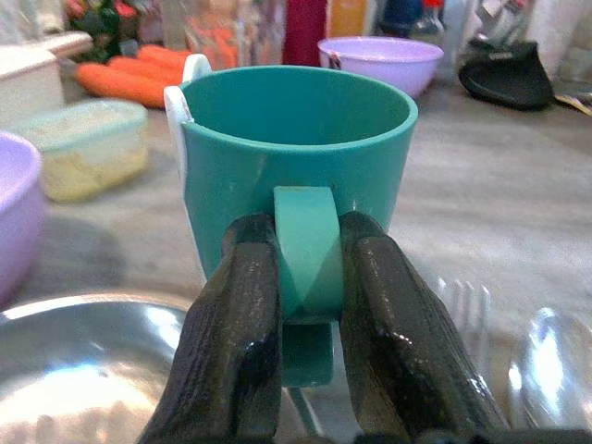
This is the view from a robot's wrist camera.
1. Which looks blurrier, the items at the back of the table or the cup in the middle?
The items at the back
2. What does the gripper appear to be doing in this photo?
It appears to be grasping a green cup by its handle.
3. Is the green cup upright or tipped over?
Upright
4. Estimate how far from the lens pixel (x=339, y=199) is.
10 centimetres
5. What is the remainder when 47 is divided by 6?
The remainder is 5, because 6 times 7 is 42 and 47 minus 42 is 5.
